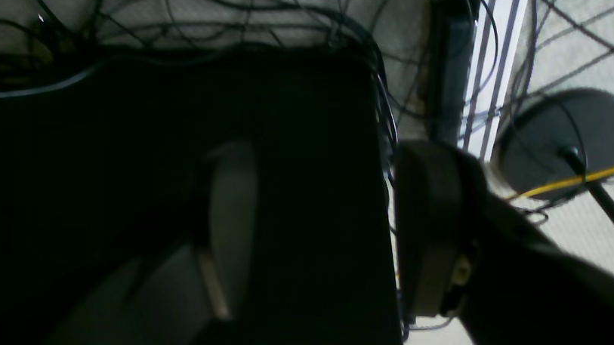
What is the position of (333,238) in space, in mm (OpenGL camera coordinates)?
(21, -53, -320)

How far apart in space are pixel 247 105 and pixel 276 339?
30.1cm

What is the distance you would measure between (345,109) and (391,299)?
0.833 feet

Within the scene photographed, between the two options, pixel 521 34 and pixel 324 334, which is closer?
pixel 324 334

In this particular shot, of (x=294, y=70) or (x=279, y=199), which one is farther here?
(x=294, y=70)

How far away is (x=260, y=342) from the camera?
0.26 meters

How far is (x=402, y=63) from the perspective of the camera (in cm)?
62.5

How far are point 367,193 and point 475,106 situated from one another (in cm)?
34.1

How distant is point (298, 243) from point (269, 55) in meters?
0.37

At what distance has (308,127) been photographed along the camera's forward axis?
1.460 feet

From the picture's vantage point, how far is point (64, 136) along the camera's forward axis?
0.46 m

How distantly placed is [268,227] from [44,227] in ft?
0.61

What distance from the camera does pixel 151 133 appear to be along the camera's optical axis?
0.45m

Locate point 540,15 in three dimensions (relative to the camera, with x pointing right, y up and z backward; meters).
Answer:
(0.336, 0.226, -0.578)

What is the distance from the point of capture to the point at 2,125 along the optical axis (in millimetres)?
478

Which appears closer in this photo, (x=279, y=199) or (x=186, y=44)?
(x=279, y=199)

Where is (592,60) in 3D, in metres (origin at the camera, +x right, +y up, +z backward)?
(0.441, 0.173, -0.610)

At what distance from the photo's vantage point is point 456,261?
84mm

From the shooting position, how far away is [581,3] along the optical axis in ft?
1.86

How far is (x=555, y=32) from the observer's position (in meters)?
0.59

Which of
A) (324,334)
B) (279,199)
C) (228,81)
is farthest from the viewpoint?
(228,81)

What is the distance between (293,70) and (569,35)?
16.30 inches

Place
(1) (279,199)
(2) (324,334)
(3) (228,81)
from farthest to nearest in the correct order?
(3) (228,81) → (1) (279,199) → (2) (324,334)
